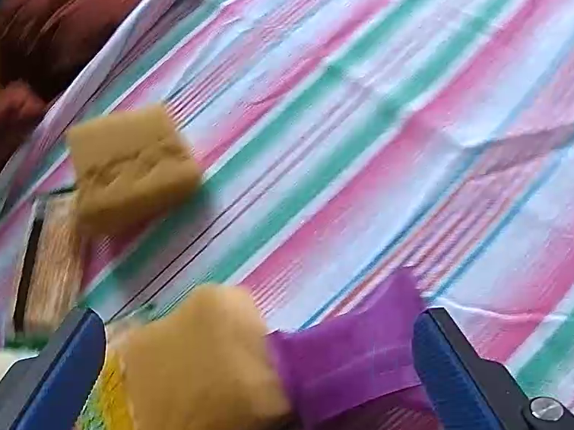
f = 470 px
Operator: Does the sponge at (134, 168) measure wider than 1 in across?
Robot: Yep
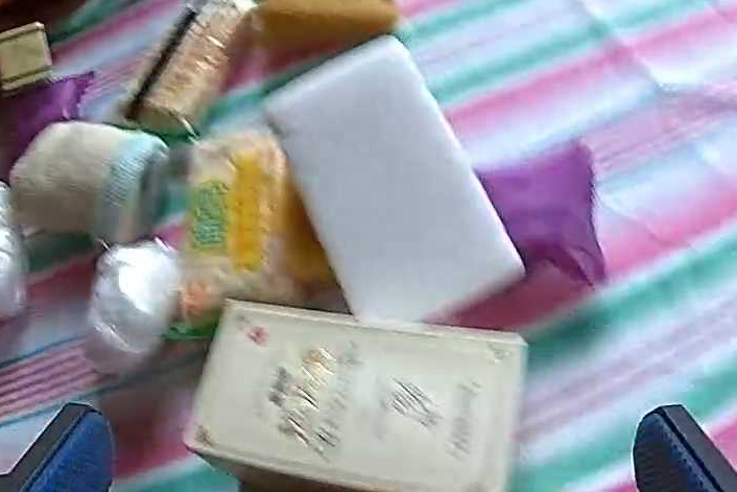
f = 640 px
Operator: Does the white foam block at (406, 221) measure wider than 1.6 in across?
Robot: Yep
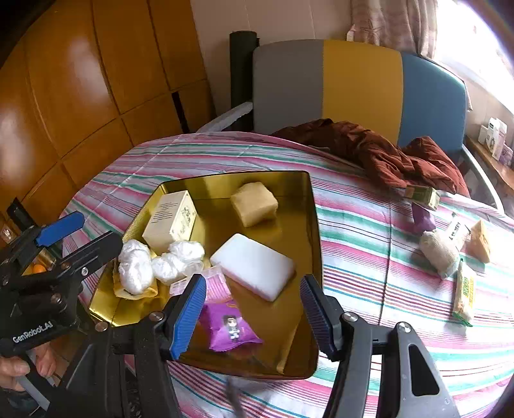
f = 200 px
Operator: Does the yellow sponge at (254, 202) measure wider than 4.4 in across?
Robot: Nope
